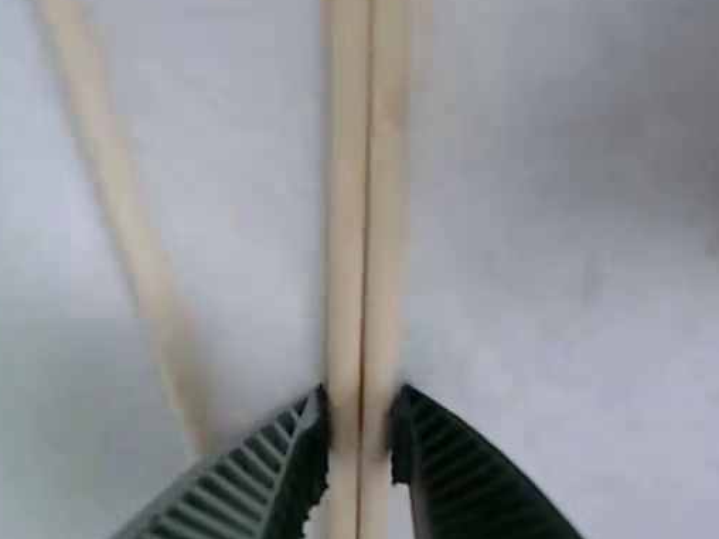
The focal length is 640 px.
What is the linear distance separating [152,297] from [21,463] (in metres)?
0.05

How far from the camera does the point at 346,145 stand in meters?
0.11

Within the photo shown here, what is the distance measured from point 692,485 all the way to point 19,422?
150 millimetres

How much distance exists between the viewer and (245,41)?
10.9 centimetres

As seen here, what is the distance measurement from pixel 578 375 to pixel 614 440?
19 millimetres

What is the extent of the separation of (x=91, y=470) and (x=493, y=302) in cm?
9.8

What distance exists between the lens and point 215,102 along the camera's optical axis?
11.2cm

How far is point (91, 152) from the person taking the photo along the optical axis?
0.12 m

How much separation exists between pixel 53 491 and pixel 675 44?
156mm

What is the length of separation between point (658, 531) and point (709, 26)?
11.0 centimetres

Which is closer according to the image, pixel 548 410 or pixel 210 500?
pixel 210 500

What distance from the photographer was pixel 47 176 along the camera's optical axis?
0.384ft

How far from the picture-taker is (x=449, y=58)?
0.11m

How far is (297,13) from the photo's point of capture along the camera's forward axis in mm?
107

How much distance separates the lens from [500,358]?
0.424ft

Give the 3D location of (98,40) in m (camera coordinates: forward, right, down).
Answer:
(0.108, -0.043, -0.038)

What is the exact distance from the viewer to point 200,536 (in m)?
0.09

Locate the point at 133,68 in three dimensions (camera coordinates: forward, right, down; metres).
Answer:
(0.110, -0.038, -0.034)

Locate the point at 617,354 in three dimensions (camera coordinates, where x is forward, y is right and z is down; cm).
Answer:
(12.8, 5.2, 1.7)
